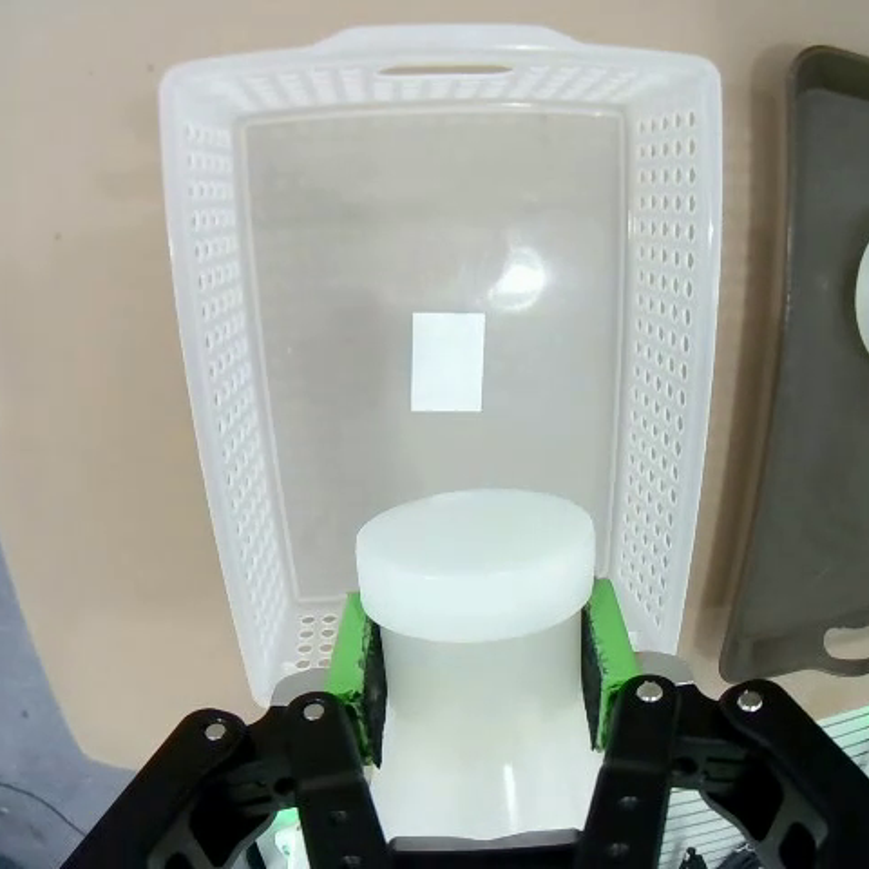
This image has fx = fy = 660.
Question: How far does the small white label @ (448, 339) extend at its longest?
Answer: 0.049 m

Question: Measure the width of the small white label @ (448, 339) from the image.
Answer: 0.034 m

